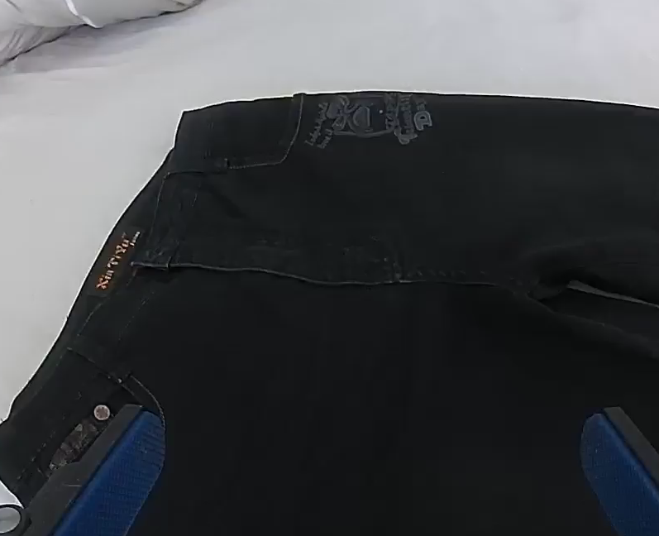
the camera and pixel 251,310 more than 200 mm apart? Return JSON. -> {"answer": true}
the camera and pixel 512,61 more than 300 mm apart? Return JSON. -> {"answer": true}
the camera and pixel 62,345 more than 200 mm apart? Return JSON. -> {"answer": true}
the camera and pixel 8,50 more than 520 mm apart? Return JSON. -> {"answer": true}
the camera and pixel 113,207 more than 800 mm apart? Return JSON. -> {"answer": false}
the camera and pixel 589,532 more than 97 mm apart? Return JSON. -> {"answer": true}
